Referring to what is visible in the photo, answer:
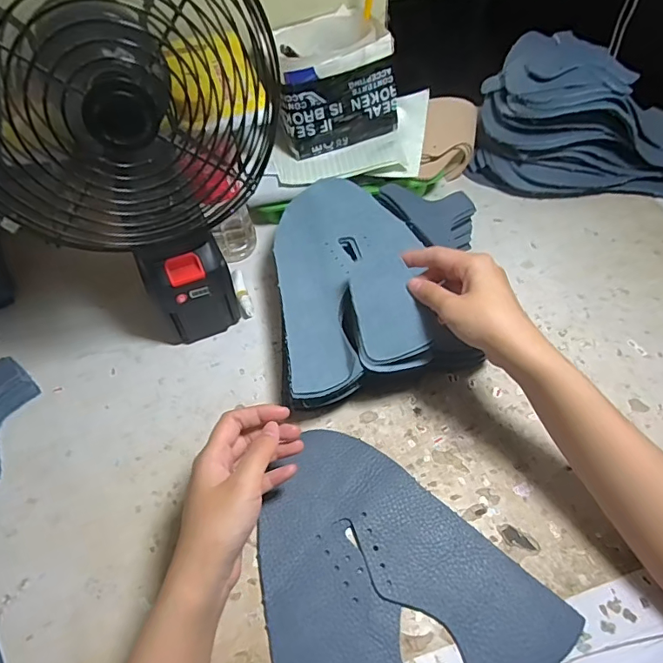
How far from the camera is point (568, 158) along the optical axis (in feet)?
1.96

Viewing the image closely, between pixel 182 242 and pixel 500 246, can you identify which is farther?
pixel 500 246

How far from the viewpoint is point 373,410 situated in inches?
17.89

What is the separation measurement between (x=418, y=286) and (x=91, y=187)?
246 millimetres

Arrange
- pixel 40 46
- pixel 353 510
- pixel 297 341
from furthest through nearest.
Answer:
pixel 297 341, pixel 353 510, pixel 40 46

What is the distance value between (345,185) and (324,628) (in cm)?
43.5

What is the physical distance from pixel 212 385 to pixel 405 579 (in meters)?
0.25

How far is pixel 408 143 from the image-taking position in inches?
23.24

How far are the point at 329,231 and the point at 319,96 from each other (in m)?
0.15

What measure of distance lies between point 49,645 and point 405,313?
0.36 meters

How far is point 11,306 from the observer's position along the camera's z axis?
1.781 ft

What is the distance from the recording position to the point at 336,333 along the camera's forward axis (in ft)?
1.43

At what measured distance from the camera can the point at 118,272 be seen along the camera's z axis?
1.803 feet

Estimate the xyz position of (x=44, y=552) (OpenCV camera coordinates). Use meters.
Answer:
(-0.227, 0.177, 0.386)

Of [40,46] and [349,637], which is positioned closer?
[40,46]

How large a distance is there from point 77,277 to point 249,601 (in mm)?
391

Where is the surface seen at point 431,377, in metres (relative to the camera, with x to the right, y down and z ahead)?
(0.099, 0.046, 0.471)

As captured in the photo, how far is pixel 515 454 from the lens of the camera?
424 mm

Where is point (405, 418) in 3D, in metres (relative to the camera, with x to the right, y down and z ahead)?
(0.070, 0.084, 0.449)

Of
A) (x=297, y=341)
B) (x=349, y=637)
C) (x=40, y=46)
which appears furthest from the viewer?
(x=297, y=341)

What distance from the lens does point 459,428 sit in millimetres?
440

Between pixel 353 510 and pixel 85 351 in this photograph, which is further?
pixel 85 351

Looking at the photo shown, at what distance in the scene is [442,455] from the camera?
424mm
